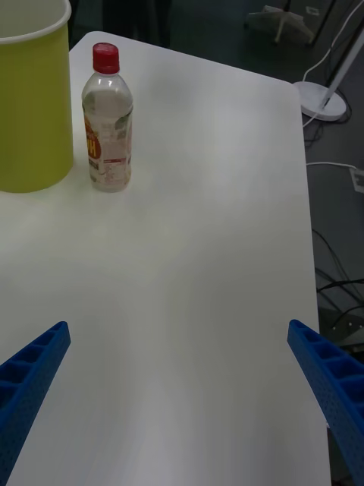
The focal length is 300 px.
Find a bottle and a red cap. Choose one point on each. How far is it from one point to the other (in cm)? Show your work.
Bottle: pixel (106, 103), depth ≈ 36.8 cm
Red cap: pixel (105, 58), depth ≈ 33.7 cm
Gap across the image ≈ 3.8 cm
Depth gap = 36.8 - 33.7 = 3.1 cm
Straight-line distance = √(gap across the image² + depth gap²) = √(3.8² + 3.1²) = 4.9 cm
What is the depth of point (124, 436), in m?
0.313
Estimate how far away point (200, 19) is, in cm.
280.3
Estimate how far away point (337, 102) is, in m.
2.243
